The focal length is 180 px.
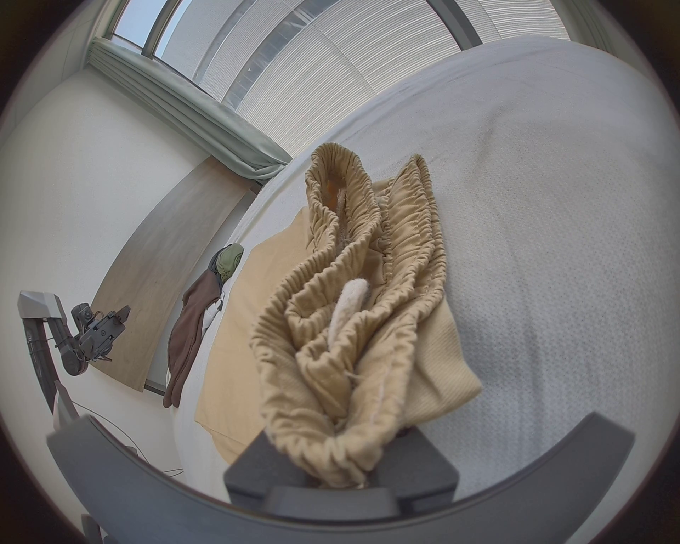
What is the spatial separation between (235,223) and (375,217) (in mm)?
1219

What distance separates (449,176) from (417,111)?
0.718 ft

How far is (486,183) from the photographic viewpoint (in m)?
0.085

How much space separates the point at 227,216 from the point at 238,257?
30.99 inches

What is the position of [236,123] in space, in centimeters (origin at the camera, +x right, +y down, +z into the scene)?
(-66.0, -95.8, 87.7)

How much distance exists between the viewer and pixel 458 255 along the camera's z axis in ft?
0.266

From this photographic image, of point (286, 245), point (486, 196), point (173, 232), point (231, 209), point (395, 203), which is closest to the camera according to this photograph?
point (486, 196)

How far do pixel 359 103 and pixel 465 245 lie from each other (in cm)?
125.3

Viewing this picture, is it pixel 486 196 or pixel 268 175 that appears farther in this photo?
pixel 268 175

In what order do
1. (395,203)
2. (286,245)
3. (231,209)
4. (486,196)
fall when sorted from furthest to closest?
(231,209), (286,245), (395,203), (486,196)

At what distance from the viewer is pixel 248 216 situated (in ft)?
2.838

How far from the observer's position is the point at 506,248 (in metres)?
0.065

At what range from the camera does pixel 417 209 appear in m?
0.111

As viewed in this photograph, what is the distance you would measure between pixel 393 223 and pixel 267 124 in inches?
54.41

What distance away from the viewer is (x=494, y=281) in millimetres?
64

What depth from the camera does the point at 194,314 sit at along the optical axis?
38.8 cm

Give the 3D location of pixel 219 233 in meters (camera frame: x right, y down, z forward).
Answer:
(-0.723, -0.235, 0.980)

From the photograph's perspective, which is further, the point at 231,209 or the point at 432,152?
the point at 231,209

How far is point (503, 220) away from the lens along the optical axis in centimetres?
7.0

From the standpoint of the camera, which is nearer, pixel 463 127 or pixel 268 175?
pixel 463 127

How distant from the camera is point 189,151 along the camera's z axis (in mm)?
911

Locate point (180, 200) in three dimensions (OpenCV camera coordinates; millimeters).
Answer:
(-937, -422, 826)

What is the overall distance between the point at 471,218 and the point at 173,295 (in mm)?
1104
